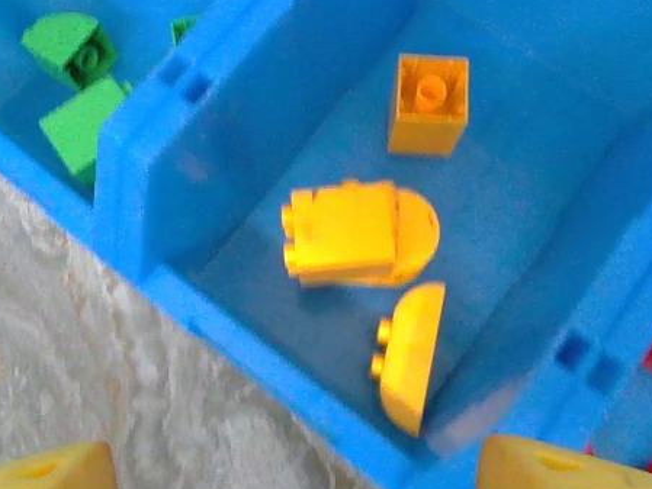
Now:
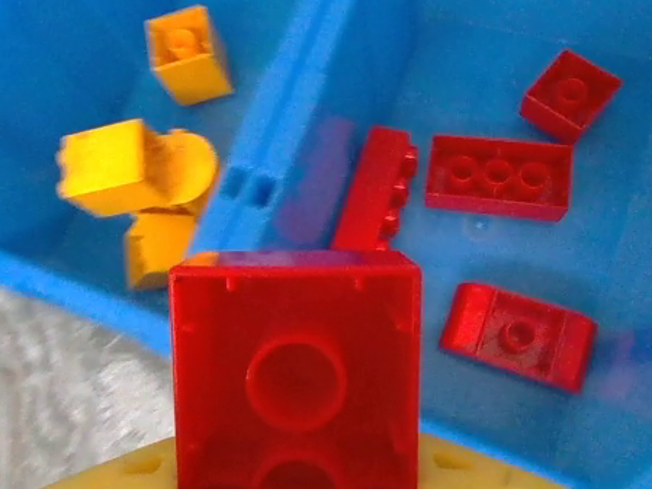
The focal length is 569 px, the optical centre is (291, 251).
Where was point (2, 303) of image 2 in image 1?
[122, 303]
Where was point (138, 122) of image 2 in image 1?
[391, 186]
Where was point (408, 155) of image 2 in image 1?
out of view
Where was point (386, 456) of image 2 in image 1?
on the gripper
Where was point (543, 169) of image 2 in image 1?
out of view
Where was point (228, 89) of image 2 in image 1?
[448, 153]
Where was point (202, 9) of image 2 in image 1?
[469, 66]
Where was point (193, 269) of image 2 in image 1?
moved
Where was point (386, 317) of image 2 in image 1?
moved
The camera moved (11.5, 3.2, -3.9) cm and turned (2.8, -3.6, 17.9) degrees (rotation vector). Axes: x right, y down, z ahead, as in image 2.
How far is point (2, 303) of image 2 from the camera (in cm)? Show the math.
Same point in image 1: (122, 303)
Lens distortion: small
Corrected for the turn = (122, 303) rotated by (-2.8, 3.6, -17.9) degrees = (187, 373)
Parallax in x = 187 - 2 = 185 px
Pixels from centre = 187 - 291 = -104 px
Depth = (focal length * move right - pixels from centre * move ahead) / parallax = (569 * 11.5 - (-104) * (-3.9)) / 185 = (6543.5 - 405.6) / 185 = 6137.9 / 185 = 33.2 cm
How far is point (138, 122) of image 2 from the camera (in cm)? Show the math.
Same point in image 1: (391, 186)
Lens distortion: small
Corrected for the turn = (391, 186) rotated by (-2.8, 3.6, -17.9) degrees = (406, 180)
Parallax in x = 406 - 138 = 268 px
Pixels from centre = 406 - 291 = 115 px
Depth = (focal length * move right - pixels from centre * move ahead) / parallax = (569 * 11.5 - 115 * (-3.9)) / 268 = (6543.5 - (-448.5)) / 268 = 6992 / 268 = 26.1 cm
